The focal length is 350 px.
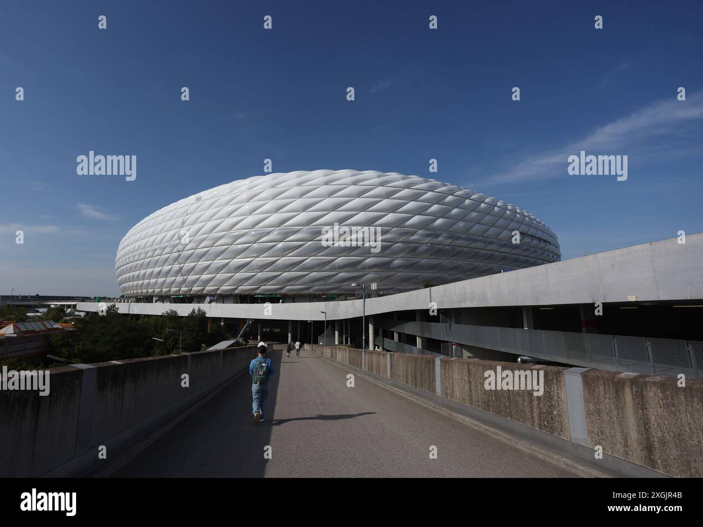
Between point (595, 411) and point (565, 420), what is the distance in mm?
586

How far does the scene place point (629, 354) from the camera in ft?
36.1

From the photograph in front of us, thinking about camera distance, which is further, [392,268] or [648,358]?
[392,268]

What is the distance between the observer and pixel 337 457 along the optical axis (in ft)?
16.2

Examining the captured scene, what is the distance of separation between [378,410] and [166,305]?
73674 mm

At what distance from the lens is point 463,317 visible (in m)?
26.3

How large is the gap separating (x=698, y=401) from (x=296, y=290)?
57565 mm

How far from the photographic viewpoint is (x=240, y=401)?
32.8 ft

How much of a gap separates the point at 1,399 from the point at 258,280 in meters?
58.6

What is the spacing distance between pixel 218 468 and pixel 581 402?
4.90 metres

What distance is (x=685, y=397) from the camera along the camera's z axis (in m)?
3.56

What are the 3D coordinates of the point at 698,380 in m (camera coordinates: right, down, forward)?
(3.54, 1.20, 3.61)

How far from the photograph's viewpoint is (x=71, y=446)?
4.18 m

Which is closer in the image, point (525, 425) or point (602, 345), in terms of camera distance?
point (525, 425)

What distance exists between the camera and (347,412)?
8438mm

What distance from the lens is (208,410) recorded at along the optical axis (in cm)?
864

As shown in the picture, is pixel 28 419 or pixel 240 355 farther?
pixel 240 355

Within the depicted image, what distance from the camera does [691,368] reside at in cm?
917

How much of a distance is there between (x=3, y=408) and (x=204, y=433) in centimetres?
373

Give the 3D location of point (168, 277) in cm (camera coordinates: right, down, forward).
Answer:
(-3676, 281, 7071)

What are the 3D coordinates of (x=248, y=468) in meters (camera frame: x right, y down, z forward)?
(-1.32, 2.63, 4.53)
